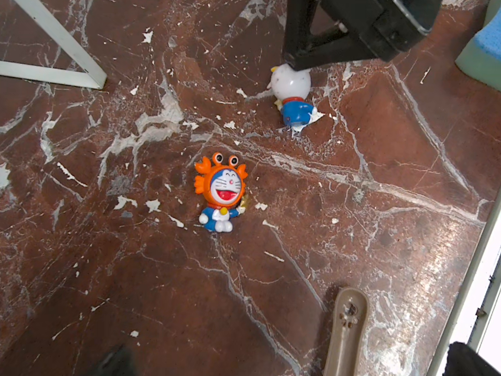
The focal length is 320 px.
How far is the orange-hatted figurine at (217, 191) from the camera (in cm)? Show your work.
Actual size ~ 3.3 cm
Edges: (196, 191), (244, 193)
Size in the image = sqrt((244 - 196)**2 + (193 - 191)**2) = 48 px
Distance = focal length * actual size / size in the image = 320 * 3.3 / 48 = 22.0 cm
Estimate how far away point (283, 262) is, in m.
0.227
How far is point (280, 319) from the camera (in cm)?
21.7
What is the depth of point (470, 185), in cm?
23.9
